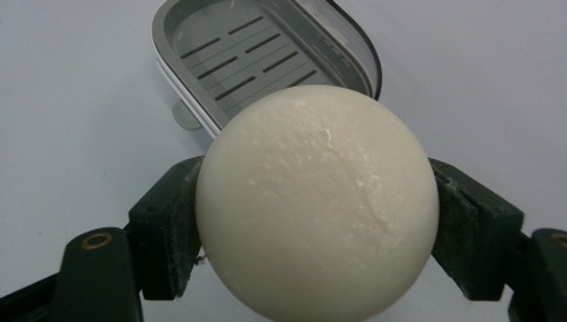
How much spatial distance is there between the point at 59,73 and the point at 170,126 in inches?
4.03

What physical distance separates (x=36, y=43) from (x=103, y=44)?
5.6 cm

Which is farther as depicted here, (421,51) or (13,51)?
(13,51)

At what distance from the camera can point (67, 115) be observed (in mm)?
212

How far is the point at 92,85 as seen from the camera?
21.6 centimetres

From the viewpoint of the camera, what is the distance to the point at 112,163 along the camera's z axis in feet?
0.652

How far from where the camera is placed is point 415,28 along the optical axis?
0.202 meters

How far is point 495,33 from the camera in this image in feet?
0.644

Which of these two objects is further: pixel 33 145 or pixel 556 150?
pixel 33 145

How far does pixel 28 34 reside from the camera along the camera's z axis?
9.22 inches

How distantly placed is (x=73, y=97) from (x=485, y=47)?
28.9 centimetres

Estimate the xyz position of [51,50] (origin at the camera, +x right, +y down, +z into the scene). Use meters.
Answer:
(-0.179, -0.085, 0.228)

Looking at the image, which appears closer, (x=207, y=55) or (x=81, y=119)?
(x=207, y=55)

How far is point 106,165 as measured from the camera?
7.84 inches

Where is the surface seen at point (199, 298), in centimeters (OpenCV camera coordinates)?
(-4.9, 7.9, 17.2)

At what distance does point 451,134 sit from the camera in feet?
0.598

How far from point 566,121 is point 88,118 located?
31.1 cm

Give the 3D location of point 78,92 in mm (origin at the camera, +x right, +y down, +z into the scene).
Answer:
(-149, -50, 216)

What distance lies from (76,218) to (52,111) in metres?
0.083

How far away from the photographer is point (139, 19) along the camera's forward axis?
22.8cm

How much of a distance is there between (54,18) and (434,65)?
0.950 feet
